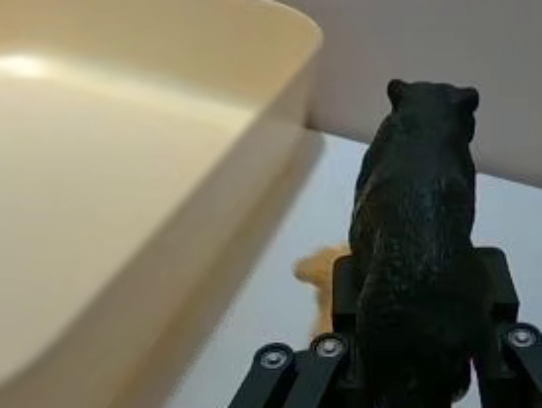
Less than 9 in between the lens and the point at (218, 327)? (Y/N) N
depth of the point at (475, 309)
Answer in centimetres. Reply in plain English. The z-distance from the camera to the point at (475, 309) is 15.0 cm.
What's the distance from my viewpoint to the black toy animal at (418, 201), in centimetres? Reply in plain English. The black toy animal at (418, 201) appears at a camera distance of 15.5 cm.
